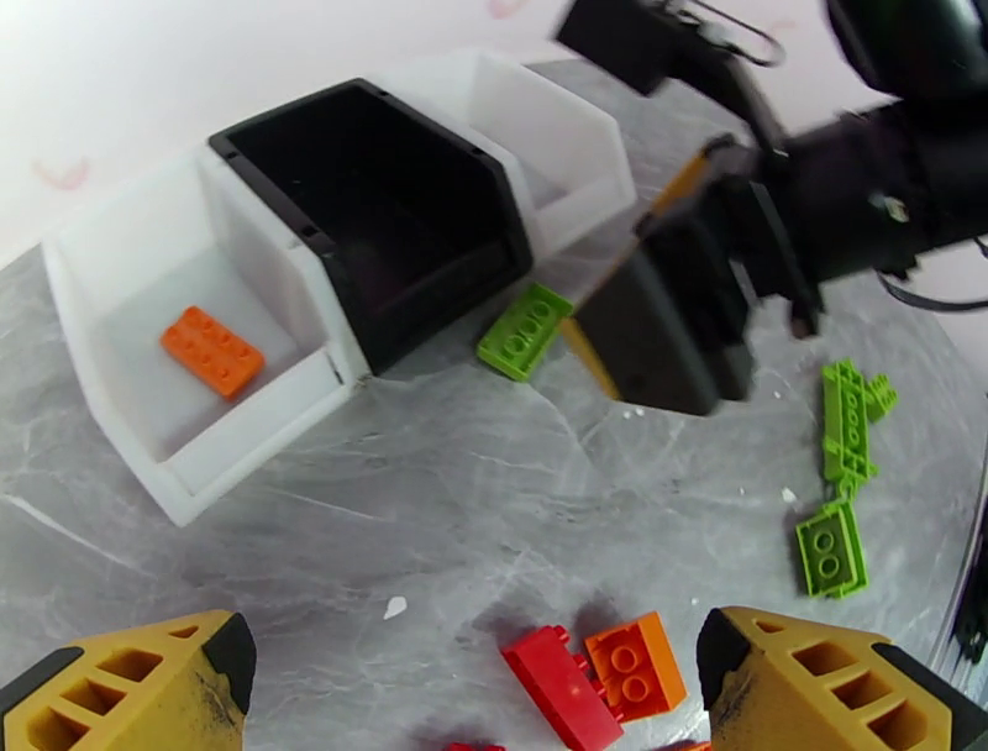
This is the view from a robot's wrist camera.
<question>If this photo were mirrored top-to-bottom, would the orange lego at x=196, y=340 appear on the left or right of the green lego at x=516, y=342?</question>
<answer>Left</answer>
<question>If you cut the photo vertically between the green lego at x=516, y=342 and the orange lego at x=196, y=340, would the orange lego at x=196, y=340 be on the right-hand piece?</question>
<answer>No</answer>
